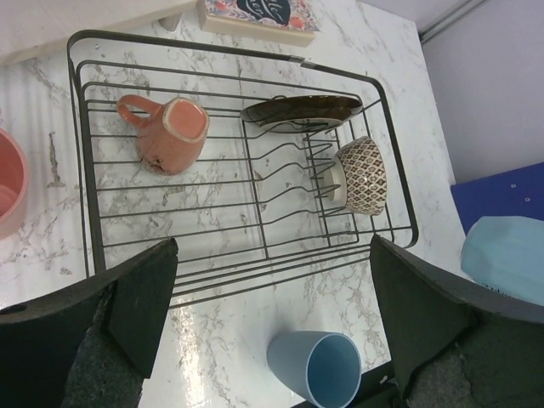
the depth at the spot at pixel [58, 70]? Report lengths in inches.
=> Roughly 14.7 inches from the viewpoint.
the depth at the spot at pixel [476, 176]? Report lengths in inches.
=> Roughly 30.5 inches from the viewpoint.
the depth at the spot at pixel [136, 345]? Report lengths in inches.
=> Roughly 4.2 inches from the viewpoint.
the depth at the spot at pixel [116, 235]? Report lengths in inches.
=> Roughly 14.5 inches from the viewpoint.
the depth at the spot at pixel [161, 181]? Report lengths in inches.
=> Roughly 16.1 inches from the viewpoint.
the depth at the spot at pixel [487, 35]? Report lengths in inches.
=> Roughly 29.0 inches from the viewpoint.
